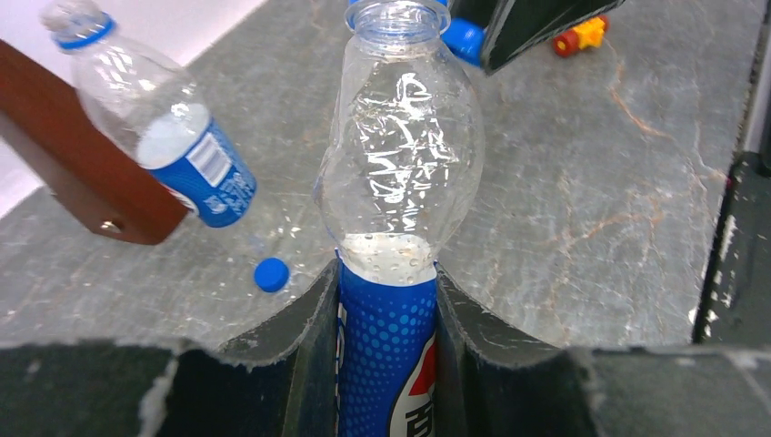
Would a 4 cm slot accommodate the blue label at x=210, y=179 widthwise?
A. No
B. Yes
A.
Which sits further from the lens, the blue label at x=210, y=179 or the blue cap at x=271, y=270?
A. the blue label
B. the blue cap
B.
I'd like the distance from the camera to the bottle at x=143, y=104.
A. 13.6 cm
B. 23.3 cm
B.
